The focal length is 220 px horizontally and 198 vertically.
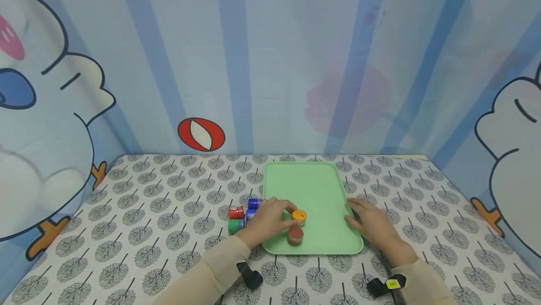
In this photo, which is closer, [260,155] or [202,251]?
[202,251]

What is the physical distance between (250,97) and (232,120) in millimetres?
93

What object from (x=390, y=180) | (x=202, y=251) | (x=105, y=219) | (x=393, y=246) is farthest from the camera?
(x=390, y=180)

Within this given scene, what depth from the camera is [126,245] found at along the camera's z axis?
467 mm

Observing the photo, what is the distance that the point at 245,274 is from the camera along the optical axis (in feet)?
1.269

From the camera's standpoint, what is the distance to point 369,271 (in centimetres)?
43.7

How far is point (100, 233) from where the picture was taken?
485mm

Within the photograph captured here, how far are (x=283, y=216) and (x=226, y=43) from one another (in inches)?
18.06

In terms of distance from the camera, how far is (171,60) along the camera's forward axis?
512mm

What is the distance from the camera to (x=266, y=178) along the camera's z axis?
61.9 centimetres

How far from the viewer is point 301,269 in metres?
0.436

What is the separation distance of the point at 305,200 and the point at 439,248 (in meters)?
0.305

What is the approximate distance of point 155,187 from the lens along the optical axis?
0.594m

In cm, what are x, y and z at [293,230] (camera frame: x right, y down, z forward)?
(4.8, 18.4, 46.8)

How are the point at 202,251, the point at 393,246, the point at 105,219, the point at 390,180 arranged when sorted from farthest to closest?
the point at 390,180 > the point at 105,219 > the point at 202,251 > the point at 393,246

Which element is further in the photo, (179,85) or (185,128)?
(185,128)

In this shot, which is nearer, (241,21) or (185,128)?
(241,21)

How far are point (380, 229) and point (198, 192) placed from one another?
44.3 cm

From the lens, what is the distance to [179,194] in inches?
22.83

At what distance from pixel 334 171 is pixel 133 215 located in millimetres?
546

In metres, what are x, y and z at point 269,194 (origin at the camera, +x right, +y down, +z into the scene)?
(-0.005, 0.120, 0.576)

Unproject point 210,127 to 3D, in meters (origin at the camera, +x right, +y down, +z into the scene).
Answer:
(-0.180, -0.083, 0.645)

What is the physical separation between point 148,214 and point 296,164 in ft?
1.377
